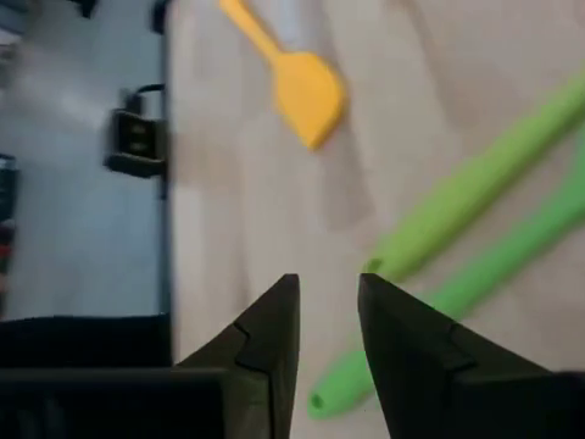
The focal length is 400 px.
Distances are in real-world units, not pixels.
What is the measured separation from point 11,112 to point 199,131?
4584mm

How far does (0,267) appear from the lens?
3150 mm

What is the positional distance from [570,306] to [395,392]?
77mm

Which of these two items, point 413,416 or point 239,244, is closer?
point 413,416

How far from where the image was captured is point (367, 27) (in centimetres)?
20.5

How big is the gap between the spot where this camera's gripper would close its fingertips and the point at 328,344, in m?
0.088

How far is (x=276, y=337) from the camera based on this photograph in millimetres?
68

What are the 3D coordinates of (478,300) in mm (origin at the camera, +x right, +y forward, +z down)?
(66, 141, 29)

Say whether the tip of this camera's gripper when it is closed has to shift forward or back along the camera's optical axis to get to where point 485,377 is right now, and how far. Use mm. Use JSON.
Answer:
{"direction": "back", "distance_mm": 57}

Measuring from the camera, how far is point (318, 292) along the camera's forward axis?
199mm

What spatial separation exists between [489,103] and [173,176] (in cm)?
26.1

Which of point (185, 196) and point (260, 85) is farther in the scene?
point (185, 196)

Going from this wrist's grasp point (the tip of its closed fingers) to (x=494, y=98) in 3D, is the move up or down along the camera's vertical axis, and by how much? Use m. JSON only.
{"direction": "up", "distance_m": 0.066}

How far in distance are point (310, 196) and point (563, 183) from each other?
118 millimetres

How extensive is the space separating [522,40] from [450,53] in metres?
0.028

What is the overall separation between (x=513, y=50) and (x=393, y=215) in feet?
0.256

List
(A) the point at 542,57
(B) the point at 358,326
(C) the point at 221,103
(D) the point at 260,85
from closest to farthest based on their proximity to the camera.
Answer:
(A) the point at 542,57 → (B) the point at 358,326 → (D) the point at 260,85 → (C) the point at 221,103

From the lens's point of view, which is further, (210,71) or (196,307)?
(210,71)

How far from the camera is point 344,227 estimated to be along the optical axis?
0.639 feet

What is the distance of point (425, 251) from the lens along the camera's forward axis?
15.4 cm

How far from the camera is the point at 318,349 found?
7.53 inches

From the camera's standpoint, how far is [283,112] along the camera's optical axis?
0.240m

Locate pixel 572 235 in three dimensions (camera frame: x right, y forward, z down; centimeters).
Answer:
(8.8, 12.4, 0.5)

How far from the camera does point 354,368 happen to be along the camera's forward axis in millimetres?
169

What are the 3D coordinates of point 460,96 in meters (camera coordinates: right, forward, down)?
(0.069, 0.162, -0.050)

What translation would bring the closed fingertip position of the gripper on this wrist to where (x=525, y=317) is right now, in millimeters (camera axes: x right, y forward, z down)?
(67, 20, 13)

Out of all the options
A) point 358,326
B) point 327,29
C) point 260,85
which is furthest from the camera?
point 260,85
